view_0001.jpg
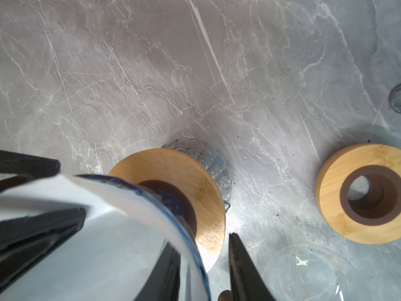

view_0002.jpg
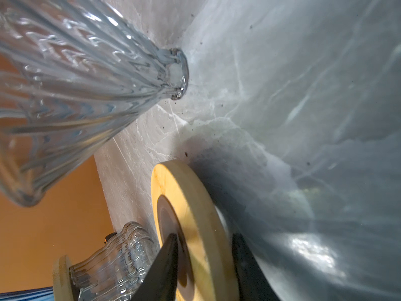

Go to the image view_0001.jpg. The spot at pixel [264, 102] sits 20.2 cm from the camera.
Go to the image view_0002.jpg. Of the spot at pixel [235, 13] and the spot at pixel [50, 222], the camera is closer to the spot at pixel [235, 13].
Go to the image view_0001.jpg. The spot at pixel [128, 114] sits 24.0 cm from the camera.
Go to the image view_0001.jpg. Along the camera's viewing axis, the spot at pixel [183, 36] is 21.2 cm out.
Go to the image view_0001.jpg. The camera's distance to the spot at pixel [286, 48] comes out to 19.0 cm.
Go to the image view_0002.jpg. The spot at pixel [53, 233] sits 60.9 cm from the camera.
